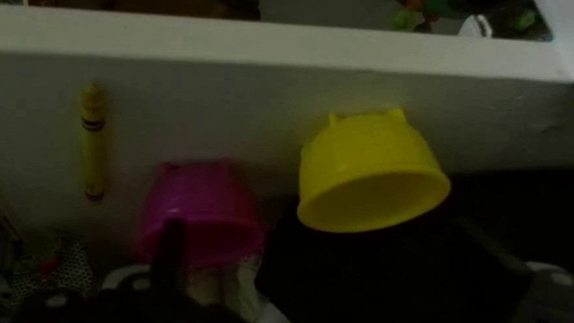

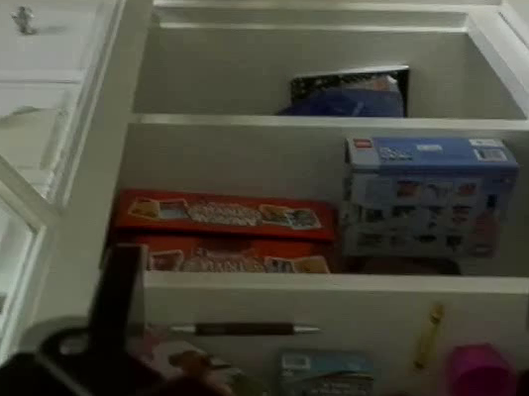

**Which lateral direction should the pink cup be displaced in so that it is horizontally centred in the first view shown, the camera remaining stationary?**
right

